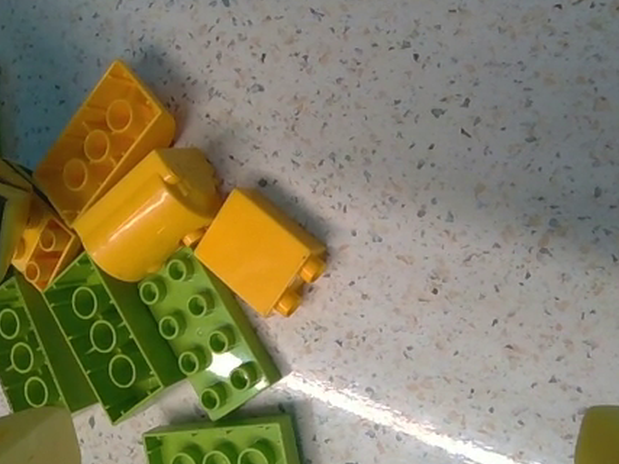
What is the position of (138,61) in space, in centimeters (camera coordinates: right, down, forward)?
(-7.3, -7.3, 24.2)

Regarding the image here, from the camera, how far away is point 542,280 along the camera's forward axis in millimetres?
181

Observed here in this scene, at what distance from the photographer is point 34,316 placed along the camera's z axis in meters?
0.240

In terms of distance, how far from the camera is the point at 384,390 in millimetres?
203

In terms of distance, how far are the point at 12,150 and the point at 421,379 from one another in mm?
217

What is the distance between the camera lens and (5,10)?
27.3 centimetres

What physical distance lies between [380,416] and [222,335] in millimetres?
65

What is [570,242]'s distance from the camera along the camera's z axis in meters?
0.178

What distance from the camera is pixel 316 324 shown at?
0.213 m

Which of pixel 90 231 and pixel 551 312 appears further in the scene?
pixel 90 231

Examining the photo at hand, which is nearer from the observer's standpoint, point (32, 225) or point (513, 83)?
point (513, 83)

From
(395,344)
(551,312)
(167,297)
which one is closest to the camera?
(551,312)

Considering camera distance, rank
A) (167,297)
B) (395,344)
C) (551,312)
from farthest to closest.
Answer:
(167,297) > (395,344) > (551,312)

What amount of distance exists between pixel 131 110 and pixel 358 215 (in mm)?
96

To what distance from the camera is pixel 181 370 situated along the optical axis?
8.65 inches

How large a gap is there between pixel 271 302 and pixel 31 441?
0.125m

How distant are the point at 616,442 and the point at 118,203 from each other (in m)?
0.173

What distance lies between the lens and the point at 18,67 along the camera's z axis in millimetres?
271

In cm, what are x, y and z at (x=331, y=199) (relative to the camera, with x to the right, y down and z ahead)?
(0.8, -1.2, 20.9)

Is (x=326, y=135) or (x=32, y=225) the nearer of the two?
(x=326, y=135)

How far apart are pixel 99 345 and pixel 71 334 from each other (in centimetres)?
1.5

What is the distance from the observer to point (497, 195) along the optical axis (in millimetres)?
186

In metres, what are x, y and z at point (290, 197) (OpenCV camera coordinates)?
(-0.007, -0.013, 0.216)
